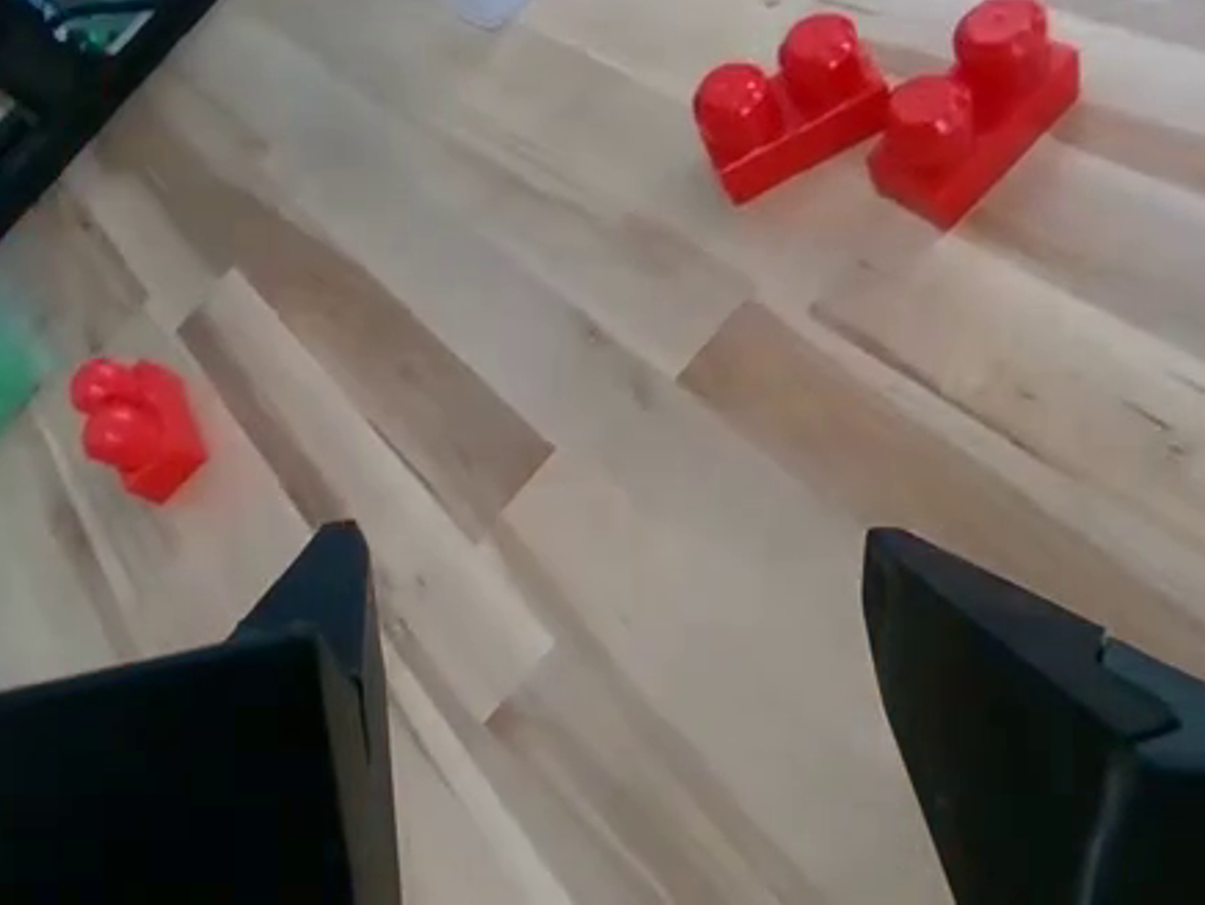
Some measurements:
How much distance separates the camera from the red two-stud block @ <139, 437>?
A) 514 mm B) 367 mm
B) 367 mm
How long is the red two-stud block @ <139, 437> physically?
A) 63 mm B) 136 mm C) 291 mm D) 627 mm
A) 63 mm
